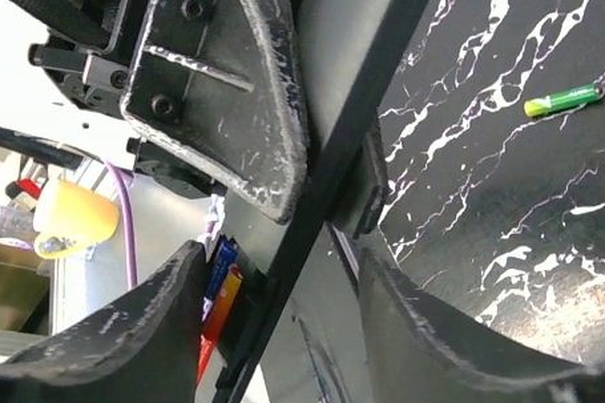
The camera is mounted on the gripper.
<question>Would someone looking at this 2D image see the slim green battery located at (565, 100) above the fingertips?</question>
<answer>yes</answer>
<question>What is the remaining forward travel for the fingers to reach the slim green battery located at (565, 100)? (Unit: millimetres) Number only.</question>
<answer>168</answer>
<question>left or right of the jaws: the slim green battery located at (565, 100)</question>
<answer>right</answer>
